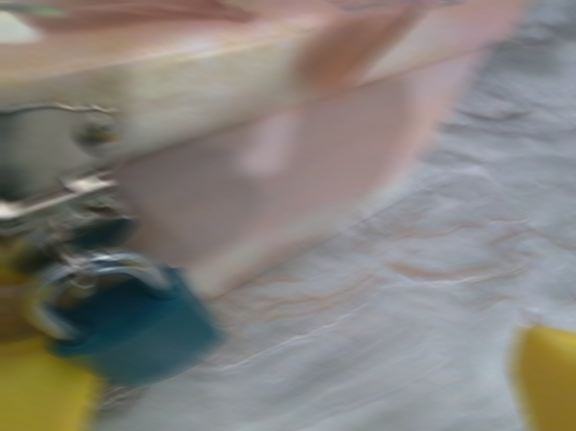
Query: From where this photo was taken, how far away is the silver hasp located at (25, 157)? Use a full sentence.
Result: The distance between the lens and the silver hasp located at (25, 157) is 0.053 metres.
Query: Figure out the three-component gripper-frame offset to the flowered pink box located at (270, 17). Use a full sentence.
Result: Relative to the jaws and in their own frame, the flowered pink box located at (270, 17) is 0.005 metres to the left, 0.066 metres up and 0.003 metres forward.
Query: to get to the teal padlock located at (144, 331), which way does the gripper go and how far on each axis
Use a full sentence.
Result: My fingers reach the teal padlock located at (144, 331) once I move 0.027 metres to the left, 0.017 metres up and 0.013 metres back.
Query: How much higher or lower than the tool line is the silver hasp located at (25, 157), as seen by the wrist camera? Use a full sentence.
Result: Measured in the wrist cam image, the silver hasp located at (25, 157)'s vertical distance from the end effector's aim line is 0.052 metres up.
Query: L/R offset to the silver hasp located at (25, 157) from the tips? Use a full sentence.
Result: Laterally, the silver hasp located at (25, 157) lies away from the gripper tips by 0.034 metres to the left.
